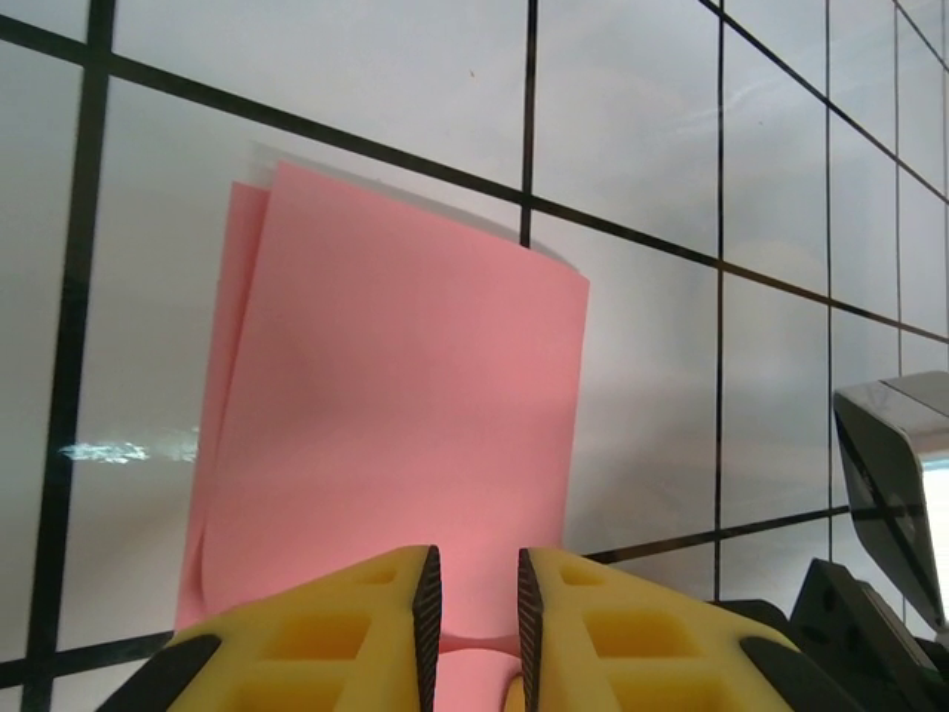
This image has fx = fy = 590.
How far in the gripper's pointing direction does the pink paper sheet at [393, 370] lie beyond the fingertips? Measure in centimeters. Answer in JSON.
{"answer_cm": 4.9}
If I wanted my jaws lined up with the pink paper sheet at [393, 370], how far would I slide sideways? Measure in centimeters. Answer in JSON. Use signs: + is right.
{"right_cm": -1.9}
